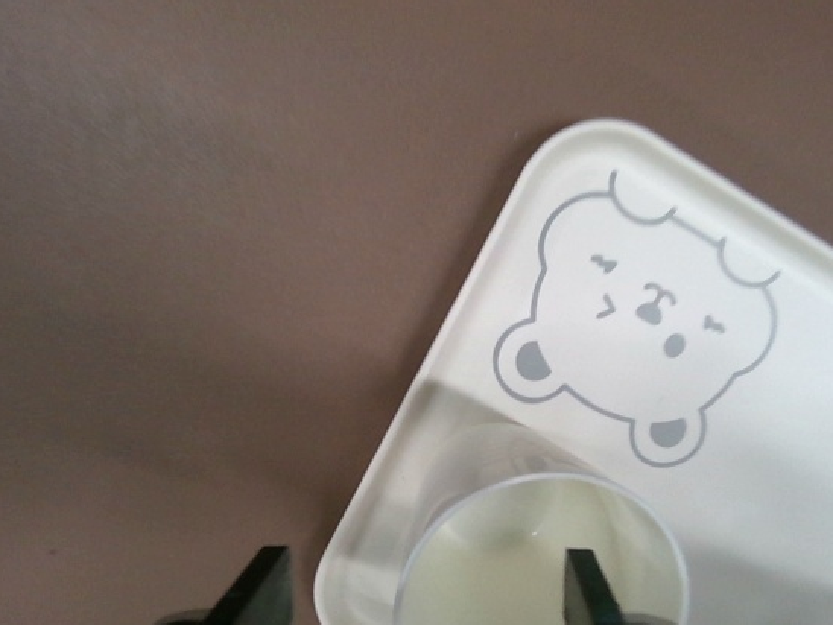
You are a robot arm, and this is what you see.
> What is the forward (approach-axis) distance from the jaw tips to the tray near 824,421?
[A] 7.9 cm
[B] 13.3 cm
A
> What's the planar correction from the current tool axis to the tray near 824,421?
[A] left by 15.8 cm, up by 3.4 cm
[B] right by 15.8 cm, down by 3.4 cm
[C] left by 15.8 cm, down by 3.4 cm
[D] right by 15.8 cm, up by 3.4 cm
D
